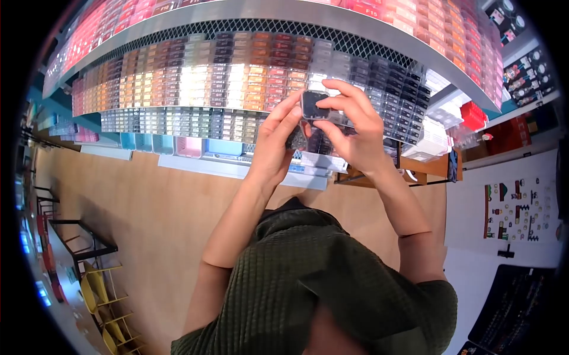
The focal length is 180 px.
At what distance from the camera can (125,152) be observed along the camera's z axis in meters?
1.15

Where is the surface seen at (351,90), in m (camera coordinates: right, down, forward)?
(0.077, -0.116, 0.217)

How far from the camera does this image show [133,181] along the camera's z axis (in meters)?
1.16

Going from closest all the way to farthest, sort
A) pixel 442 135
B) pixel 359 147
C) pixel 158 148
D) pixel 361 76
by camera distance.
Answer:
pixel 359 147
pixel 361 76
pixel 442 135
pixel 158 148

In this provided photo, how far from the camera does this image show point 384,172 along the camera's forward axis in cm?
25.9

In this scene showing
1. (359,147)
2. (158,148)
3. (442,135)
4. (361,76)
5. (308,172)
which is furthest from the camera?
(308,172)

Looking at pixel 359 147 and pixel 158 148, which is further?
pixel 158 148

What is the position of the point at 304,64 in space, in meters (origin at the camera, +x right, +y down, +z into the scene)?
(0.021, -0.232, 0.326)

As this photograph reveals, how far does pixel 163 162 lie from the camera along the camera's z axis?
1.20m

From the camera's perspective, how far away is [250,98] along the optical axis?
35.2 centimetres

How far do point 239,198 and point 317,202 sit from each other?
45.72 inches

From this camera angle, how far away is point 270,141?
0.25 m

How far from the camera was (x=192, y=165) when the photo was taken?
1.30 metres

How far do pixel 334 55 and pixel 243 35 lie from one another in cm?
20.0

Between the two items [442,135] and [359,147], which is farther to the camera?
[442,135]

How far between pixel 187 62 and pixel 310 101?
12.55 inches

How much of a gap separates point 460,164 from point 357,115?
2.814ft

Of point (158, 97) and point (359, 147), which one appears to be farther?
point (158, 97)

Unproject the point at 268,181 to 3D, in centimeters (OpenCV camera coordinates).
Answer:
(-3.9, 0.7, 27.7)

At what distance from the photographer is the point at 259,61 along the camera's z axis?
1.059 feet

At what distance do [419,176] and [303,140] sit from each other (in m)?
0.94

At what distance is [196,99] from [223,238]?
0.31m

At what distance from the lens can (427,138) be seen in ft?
1.55
